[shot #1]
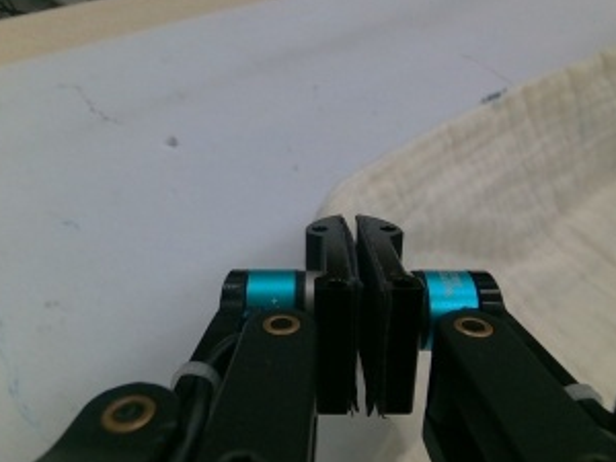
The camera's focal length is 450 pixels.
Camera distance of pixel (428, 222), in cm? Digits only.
16.9
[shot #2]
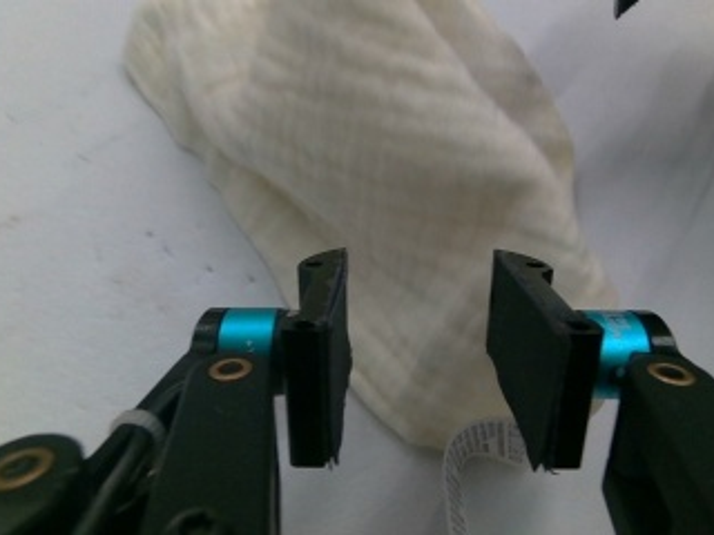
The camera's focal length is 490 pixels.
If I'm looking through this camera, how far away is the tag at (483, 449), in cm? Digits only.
12.6
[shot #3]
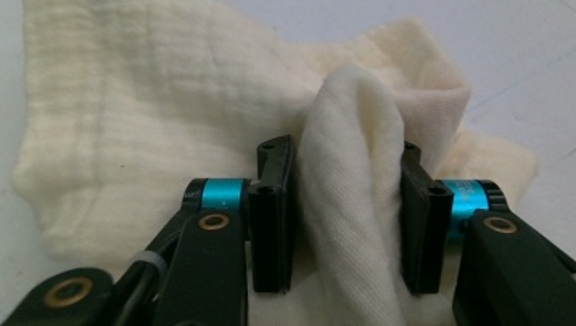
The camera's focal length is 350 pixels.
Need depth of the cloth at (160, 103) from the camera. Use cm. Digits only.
10.9
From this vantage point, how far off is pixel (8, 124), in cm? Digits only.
13.9
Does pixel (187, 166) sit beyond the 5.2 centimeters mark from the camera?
yep
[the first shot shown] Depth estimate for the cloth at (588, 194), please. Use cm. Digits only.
20.5
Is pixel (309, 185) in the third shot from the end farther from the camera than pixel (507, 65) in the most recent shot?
yep
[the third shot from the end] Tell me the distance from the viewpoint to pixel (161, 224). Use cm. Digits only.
17.9
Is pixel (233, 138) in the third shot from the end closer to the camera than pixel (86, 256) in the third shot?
nope
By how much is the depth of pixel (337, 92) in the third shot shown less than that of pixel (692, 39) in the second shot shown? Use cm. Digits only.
19.1
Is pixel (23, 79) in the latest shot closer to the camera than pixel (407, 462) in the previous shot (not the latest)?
nope
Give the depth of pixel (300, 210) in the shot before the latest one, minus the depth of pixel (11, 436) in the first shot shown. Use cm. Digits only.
3.6
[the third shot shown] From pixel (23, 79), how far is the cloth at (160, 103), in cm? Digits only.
8.4
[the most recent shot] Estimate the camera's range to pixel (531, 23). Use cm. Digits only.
17.6
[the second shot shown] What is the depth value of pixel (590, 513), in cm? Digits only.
12.4
